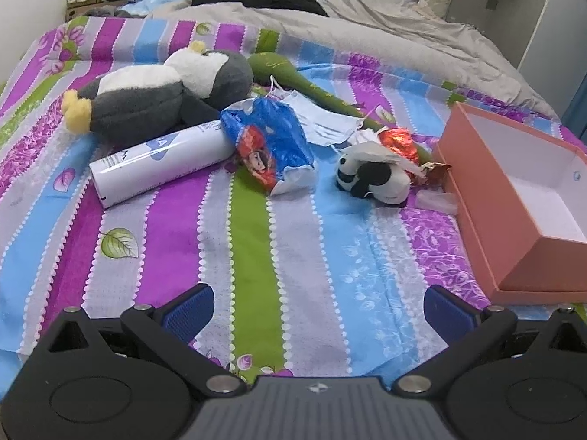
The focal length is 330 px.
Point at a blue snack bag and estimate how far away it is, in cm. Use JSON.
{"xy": [266, 132], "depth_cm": 43.0}
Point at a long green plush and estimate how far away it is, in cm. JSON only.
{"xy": [266, 64], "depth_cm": 62.7}
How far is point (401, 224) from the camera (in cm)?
42.0
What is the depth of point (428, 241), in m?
0.40
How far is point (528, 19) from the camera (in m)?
1.51
